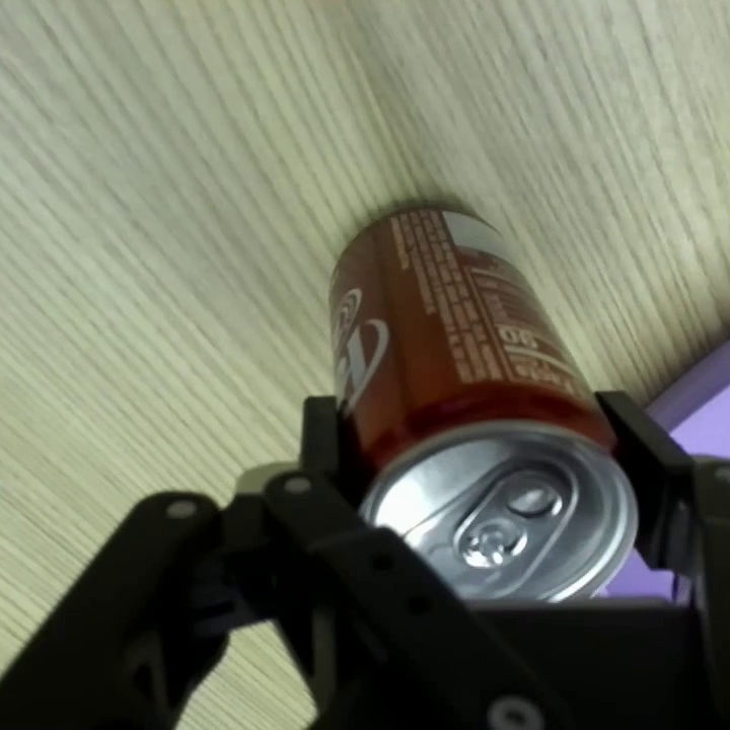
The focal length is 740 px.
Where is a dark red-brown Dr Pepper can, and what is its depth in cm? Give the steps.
Pixel: (502, 495)
Opposite edges: (360, 451), (578, 375)
Span in the image = sqrt((578 - 360)^2 + (451 - 375)^2) = 231 px
Real span: about 4.6 cm
Depth = focal length * real span / span in the image = 740 * 4.6 / 231 = 14.7 cm
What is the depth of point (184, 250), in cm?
22.2
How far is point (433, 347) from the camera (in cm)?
15.0
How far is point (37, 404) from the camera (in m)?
0.251
